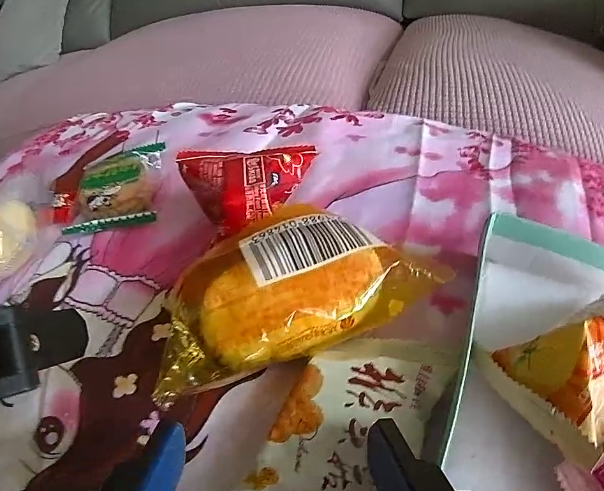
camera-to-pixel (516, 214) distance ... 8 inches
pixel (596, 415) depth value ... 4 inches
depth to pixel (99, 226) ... 9 inches
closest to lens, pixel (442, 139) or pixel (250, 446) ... Pixel (250, 446)
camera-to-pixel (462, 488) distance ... 4 inches
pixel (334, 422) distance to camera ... 5 inches
